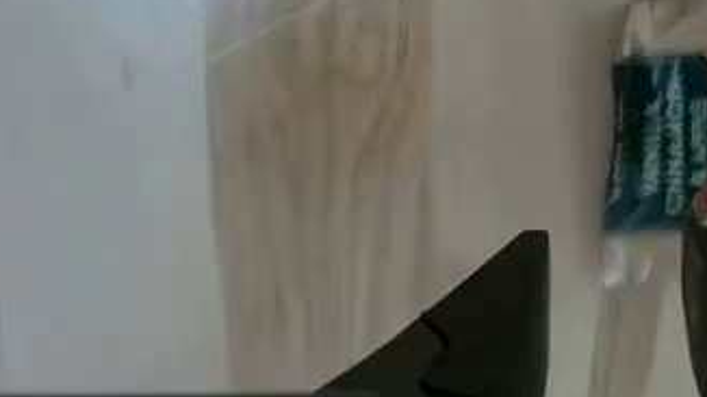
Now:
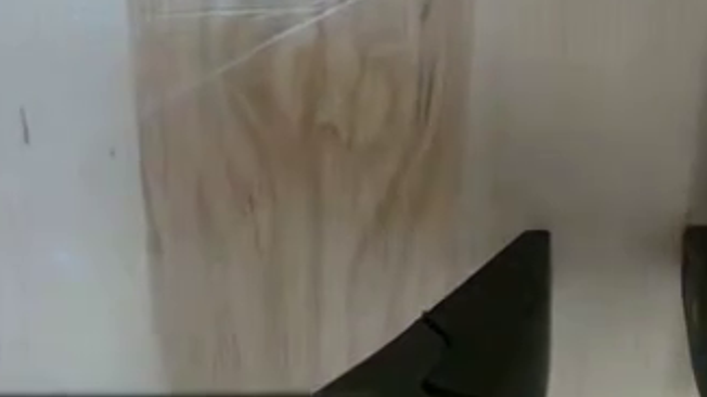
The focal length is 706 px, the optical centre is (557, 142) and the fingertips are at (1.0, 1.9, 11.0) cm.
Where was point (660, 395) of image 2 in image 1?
[571, 272]
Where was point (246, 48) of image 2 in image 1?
[282, 15]
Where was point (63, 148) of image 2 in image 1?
[152, 89]
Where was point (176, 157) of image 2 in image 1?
[232, 94]
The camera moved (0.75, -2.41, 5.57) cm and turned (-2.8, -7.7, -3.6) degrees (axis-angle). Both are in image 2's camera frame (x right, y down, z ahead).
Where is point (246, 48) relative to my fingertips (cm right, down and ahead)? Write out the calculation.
Same point in image 1: (282, 15)
Lens distortion: small
Corrected for the turn = (282, 15) rotated by (2.8, 7.7, 3.6) degrees = (393, -29)
Parallax in x = 393 - 246 = 147 px
Pixels from centre = 393 - 557 = -164 px
Depth = (focal length × move right - pixels from centre × move ahead) / parallax = (706 × 0.75 - (-164) × 5.57) / 147 = (529.5 - (-913.48)) / 147 = 1442.98 / 147 = 9.8 cm
Right of the camera = (x - centre x) × depth / focal length = (246 - 557) × 9.8 / 706 = -4.3 cm
Down from the camera = (y - centre y) × depth / focal length = (48 - 142) × 9.8 / 706 = -1.3 cm
From the fingertips = (right, down, depth) - fingertips = (-4.3, -1.3, 9.8) - (1.0, 1.9, 11.0) = (-5.3, -3.2, -1.2) cm
Between the fingers? no
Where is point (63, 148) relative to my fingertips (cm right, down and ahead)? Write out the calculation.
Same point in image 1: (152, 89)
Lens distortion: small
Corrected for the turn = (152, 89) rotated by (2.8, 7.7, 3.6) degrees = (273, 38)
Parallax in x = 273 - 63 = 210 px
Pixels from centre = 273 - 557 = -284 px
Depth = (focal length × move right - pixels from centre × move ahead) / parallax = (706 × 0.75 - (-284) × 5.57) / 210 = (529.5 - (-1581.88)) / 210 = 2111.38 / 210 = 10.1 cm
Right of the camera = (x - centre x) × depth / focal length = (63 - 557) × 10.1 / 706 = -7.1 cm
Down from the camera = (y - centre y) × depth / focal length = (148 - 142) × 10.1 / 706 = 0.1 cm
From the fingertips = (right, down, depth) - fingertips = (-7.1, 0.1, 10.1) - (1.0, 1.9, 11.0) = (-8.1, -1.8, -0.9) cm
Between the fingers? no
